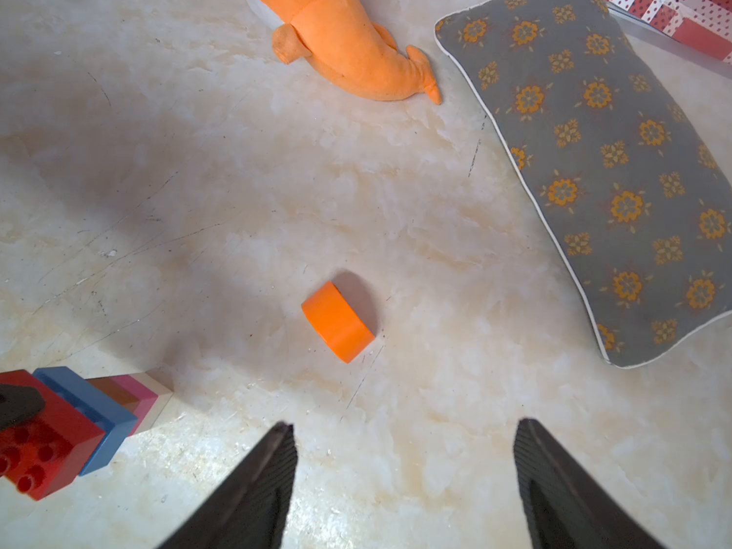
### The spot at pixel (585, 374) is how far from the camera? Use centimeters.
28.0 centimetres

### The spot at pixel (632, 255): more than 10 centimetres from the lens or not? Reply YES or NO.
YES

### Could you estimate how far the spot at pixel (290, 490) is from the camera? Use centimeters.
10.0 centimetres

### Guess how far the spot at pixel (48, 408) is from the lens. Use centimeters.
20.8 centimetres

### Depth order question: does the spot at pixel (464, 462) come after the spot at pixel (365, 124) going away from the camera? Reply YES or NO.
NO

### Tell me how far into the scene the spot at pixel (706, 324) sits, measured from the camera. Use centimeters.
27.8 centimetres

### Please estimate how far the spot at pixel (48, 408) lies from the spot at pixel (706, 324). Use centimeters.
50.5 centimetres

